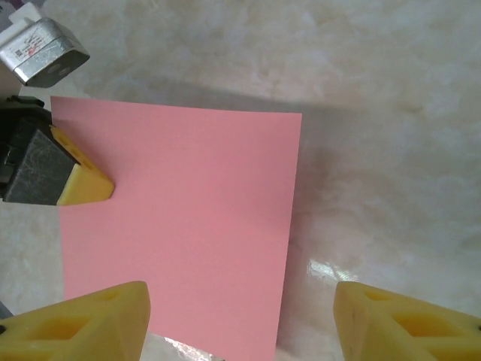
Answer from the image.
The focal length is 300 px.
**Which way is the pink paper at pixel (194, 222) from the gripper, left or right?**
left

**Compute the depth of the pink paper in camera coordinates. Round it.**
21 cm

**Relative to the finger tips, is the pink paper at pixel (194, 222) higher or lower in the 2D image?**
higher

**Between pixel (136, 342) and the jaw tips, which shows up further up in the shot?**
the jaw tips

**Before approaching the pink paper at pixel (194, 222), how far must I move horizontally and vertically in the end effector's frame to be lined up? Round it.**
3 cm left, 5 cm down

